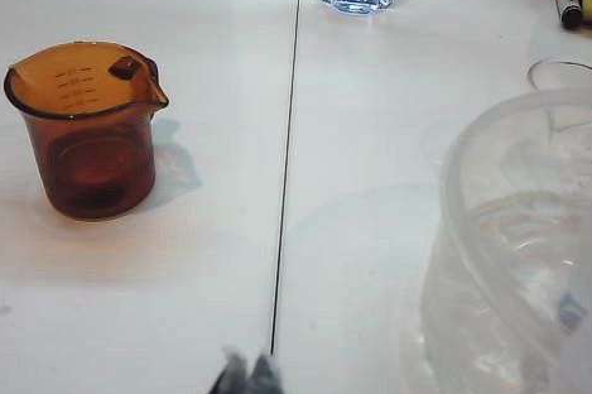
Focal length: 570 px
| the small amber measuring cup breadth (inches) | 2.3 |
